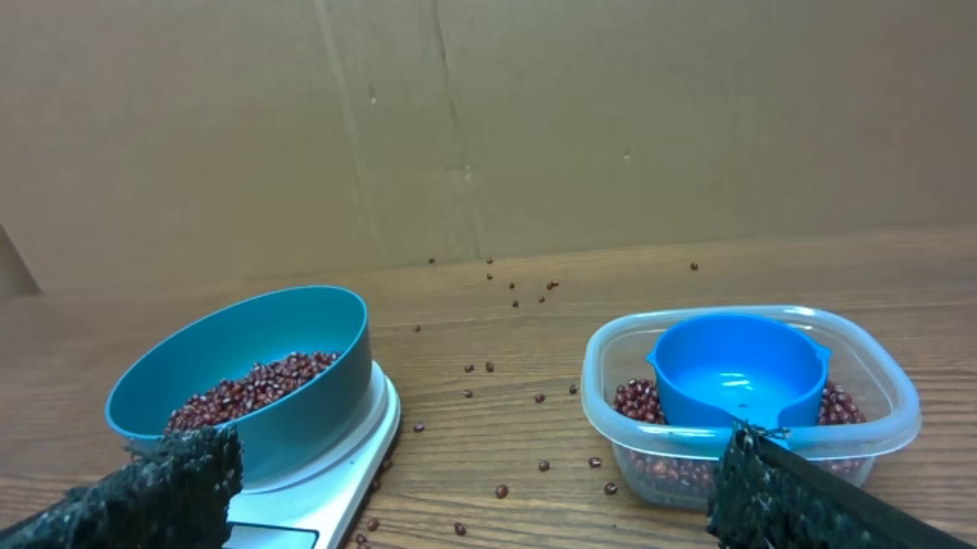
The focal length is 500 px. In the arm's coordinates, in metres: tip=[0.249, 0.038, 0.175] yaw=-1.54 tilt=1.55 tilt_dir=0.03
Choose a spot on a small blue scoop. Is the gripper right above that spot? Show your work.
Small blue scoop: pixel (741, 368)
Where the gripper would land: below the image
Offset right in the image ~ 0.139 m
Offset up in the image ~ 0.185 m
Image right, in the arm's axes = (cos(yaw), sin(yaw)) = (cos(-1.54), sin(-1.54)) = (0.031, -1.000)
Image up, in the arm's axes = (-sin(yaw), cos(yaw)) = (1.000, 0.031)
Move = offset right * image right + offset up * image up = 0.139 * (0.031, -1.000) + 0.185 * (1.000, 0.031) = (0.189, -0.133) m
New position = tip + move = (0.249, 0.038) + (0.189, -0.133) = (0.438, -0.095) m
Distance to move = sqrt(0.189**2 + (-0.133)**2) = 0.231 m
Lined up (within 0.02 m)? 0.231 >= 0.02, so no
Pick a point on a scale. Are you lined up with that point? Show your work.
Scale: pixel (293, 511)
Where the gripper would land: below the image
Offset right in the image ~ -0.148 m
Offset up in the image ~ 0.138 m
Image right, in the arm's axes = (cos(yaw), sin(yaw)) = (cos(-1.54), sin(-1.54)) = (0.031, -1.000)
Image up, in the arm's axes = (-sin(yaw), cos(yaw)) = (1.000, 0.031)
Move = offset right * image right + offset up * image up = -0.148 * (0.031, -1.000) + 0.138 * (1.000, 0.031) = (0.133, 0.152) m
New position = tip + move = (0.249, 0.038) + (0.133, 0.152) = (0.382, 0.190) m
Distance to move = sqrt(0.133**2 + 0.152**2) = 0.202 m
Lined up (within 0.02 m)? 0.202 >= 0.02, so no
